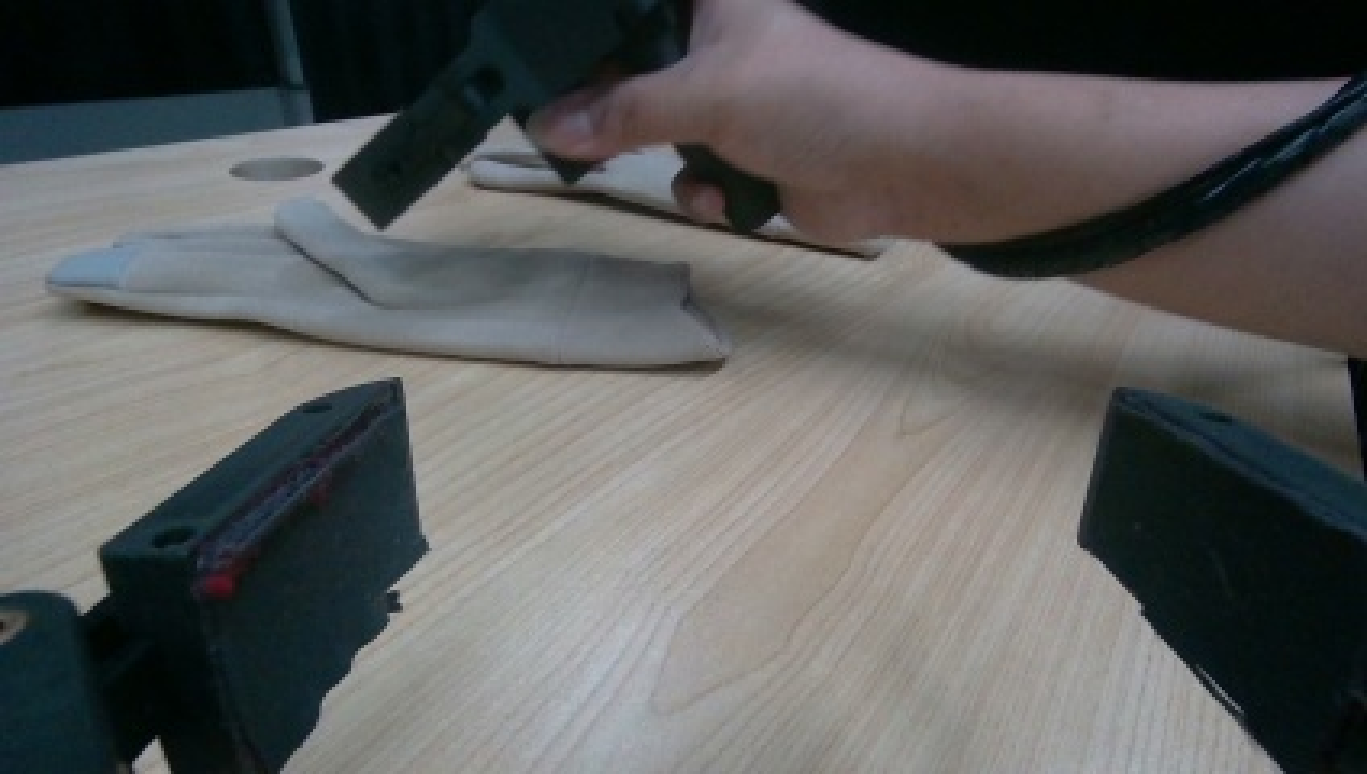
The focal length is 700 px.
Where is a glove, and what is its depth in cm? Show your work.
Location: (556, 307)
Opposite edges: (121, 239), (722, 334)
Size in the image = √((722 − 121)² + (334 − 239)²) = 608 px
True size ≈ 23.2 cm
Distance = focal length × true size / size in the image = 700 × 23.2 / 608 = 26.7 cm
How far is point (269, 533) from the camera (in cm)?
6.2
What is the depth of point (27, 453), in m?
0.190
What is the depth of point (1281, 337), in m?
0.220
